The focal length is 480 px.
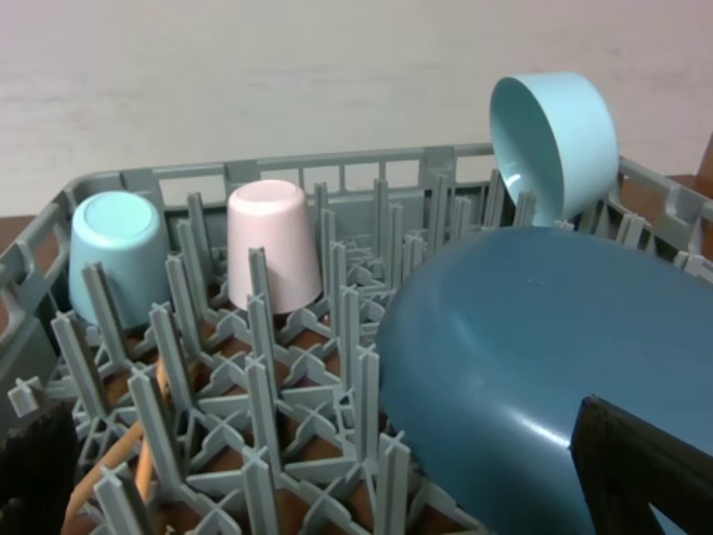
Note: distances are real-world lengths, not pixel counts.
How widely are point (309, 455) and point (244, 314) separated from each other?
135 mm

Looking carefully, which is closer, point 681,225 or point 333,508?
point 333,508

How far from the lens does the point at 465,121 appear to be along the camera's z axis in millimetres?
596

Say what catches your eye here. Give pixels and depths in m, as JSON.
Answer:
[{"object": "bowl", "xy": [556, 137], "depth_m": 0.314}, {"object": "leaning dark-blue plate", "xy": [571, 370], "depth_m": 0.198}]

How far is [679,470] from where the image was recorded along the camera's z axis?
0.225 ft

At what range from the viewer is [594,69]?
58.7cm

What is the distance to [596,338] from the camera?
0.21 meters

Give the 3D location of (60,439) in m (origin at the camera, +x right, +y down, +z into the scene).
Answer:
(-0.051, 0.030, 0.080)

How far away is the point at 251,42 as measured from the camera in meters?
0.52

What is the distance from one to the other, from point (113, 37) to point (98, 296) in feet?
1.11

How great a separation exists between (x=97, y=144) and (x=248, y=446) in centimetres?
44.2

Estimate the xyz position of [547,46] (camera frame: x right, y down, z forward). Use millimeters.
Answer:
(219, -254, 565)

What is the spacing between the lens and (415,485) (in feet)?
0.83

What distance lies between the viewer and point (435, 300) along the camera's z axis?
0.767 feet

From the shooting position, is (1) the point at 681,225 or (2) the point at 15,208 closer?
(1) the point at 681,225

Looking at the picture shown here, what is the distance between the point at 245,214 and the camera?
13.10 inches

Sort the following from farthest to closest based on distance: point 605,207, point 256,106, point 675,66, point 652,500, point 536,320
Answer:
point 675,66 > point 256,106 > point 605,207 > point 536,320 > point 652,500
